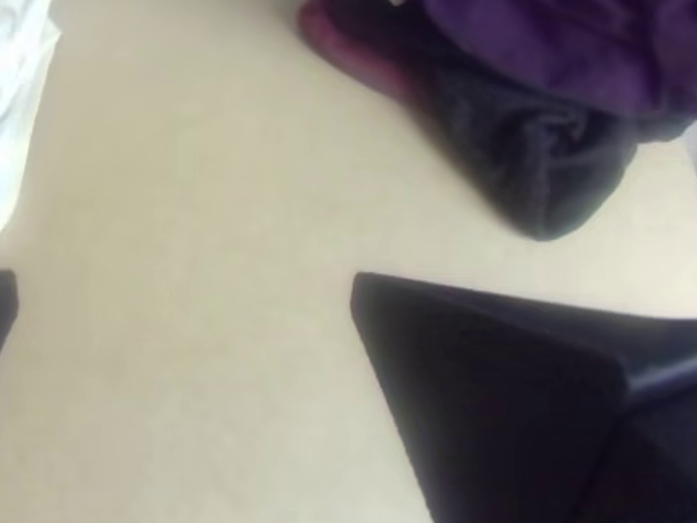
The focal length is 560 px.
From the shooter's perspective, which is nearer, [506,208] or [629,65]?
[629,65]

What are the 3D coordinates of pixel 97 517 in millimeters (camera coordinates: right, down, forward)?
(-100, 120, 213)

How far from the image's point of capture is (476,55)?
0.847 ft

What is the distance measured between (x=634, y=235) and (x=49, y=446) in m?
0.329

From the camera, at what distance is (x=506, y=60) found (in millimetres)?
258

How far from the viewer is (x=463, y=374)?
0.269 feet

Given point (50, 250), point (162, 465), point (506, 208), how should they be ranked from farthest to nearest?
point (506, 208) → point (50, 250) → point (162, 465)

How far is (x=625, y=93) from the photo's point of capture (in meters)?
0.262

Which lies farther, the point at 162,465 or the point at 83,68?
the point at 83,68

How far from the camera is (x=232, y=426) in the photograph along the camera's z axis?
0.784 feet

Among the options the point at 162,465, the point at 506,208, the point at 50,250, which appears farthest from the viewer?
the point at 506,208

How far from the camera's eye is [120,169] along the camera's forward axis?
28.3 cm

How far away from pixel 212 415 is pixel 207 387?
13 mm

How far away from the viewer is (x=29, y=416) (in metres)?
0.224

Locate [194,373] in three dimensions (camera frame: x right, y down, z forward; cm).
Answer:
(-6.8, 5.3, 24.6)

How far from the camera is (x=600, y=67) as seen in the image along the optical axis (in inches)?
9.94

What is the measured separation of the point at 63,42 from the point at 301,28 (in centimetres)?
16.4

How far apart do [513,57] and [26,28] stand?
0.954 feet

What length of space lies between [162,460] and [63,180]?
16.3 cm

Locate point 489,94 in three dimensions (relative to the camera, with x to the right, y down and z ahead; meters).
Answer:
(0.079, -0.084, 0.285)

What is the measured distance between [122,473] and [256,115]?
0.674 ft

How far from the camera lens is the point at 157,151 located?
0.291 metres

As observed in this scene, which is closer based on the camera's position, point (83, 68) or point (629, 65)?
point (629, 65)
